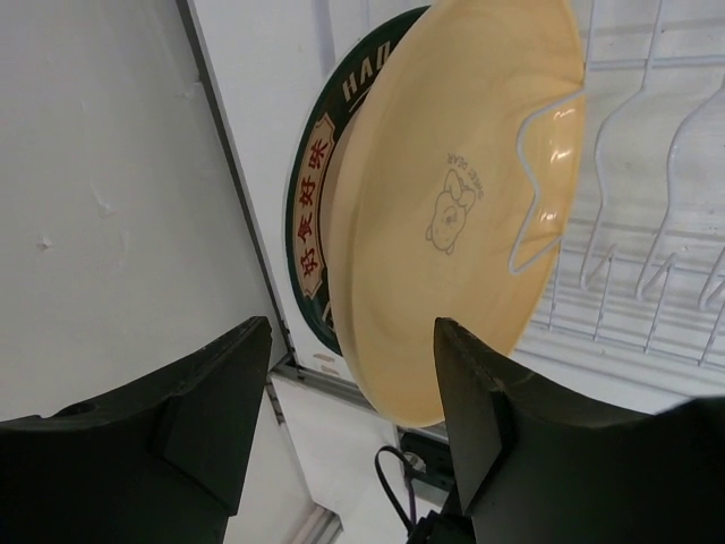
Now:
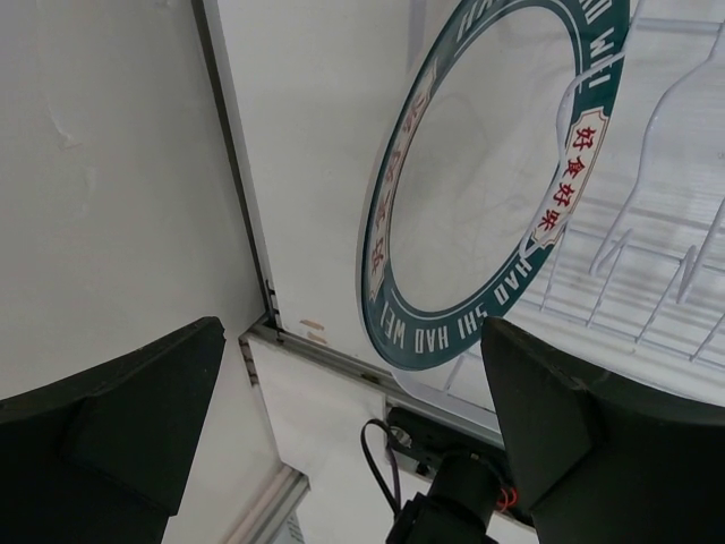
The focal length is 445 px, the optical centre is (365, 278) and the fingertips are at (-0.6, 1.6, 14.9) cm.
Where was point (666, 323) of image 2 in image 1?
[669, 331]
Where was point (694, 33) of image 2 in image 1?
[629, 69]
